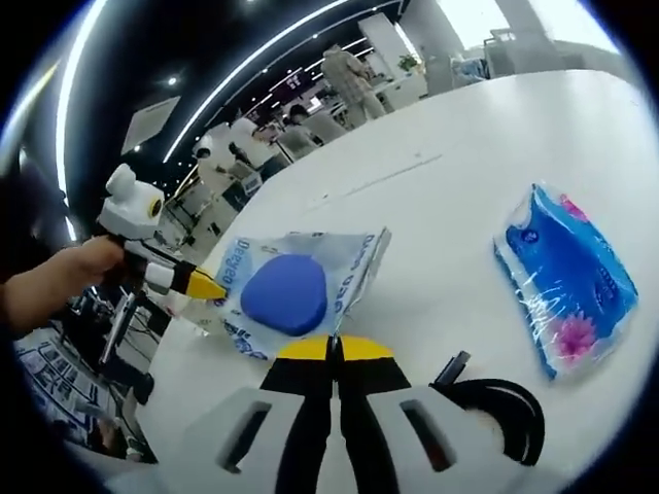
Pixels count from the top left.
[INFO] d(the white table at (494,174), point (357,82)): 2.529 m.
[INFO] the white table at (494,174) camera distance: 0.209 m.
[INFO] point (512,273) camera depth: 0.123 m.
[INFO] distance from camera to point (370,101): 2.173 m.
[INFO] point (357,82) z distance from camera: 2.016 m.
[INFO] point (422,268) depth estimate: 0.188 m.
